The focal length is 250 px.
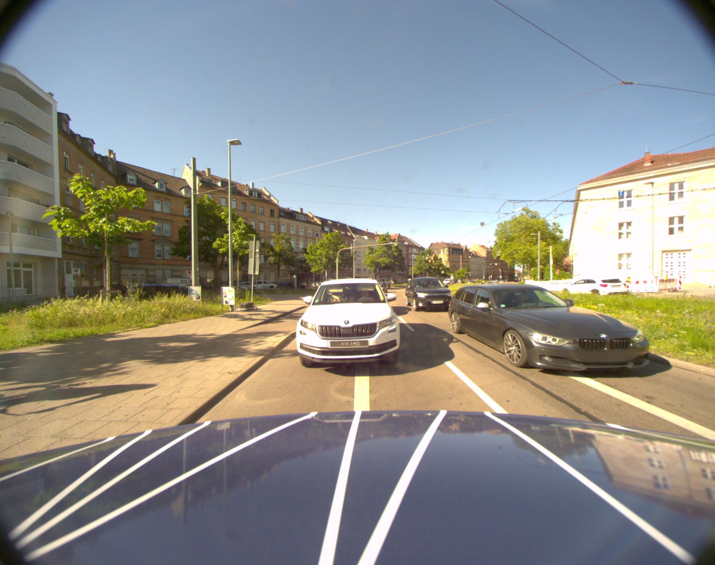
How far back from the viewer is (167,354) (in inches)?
224

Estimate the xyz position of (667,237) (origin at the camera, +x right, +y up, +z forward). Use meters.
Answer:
(32.39, 4.99, 26.37)

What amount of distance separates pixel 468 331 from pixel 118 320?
35.9 feet

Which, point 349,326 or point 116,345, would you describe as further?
point 116,345

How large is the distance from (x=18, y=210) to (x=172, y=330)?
25.1 metres

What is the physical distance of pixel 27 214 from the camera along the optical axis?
20638mm

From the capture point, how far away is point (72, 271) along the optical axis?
23.5 metres

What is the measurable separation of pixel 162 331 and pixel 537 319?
33.4 feet

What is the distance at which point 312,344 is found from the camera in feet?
12.7

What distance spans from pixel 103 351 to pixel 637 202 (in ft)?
144

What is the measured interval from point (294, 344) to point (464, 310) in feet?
14.6

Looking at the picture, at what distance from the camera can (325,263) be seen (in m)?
36.2

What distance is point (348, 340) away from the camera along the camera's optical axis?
3.92 m

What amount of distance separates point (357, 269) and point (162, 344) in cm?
7292

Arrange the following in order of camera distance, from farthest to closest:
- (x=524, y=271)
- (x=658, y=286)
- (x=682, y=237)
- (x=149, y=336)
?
(x=524, y=271) → (x=682, y=237) → (x=658, y=286) → (x=149, y=336)

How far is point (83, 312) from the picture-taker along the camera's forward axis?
8.12m

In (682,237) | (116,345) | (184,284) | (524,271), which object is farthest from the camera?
(524,271)

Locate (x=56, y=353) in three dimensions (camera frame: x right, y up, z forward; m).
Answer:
(-6.70, -1.50, 5.56)

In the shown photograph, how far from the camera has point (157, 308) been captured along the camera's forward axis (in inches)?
382

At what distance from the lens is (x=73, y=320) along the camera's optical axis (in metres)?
8.07

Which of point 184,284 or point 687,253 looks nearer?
point 687,253

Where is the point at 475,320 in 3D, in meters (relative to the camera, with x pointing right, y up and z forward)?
(2.61, -0.78, 5.61)
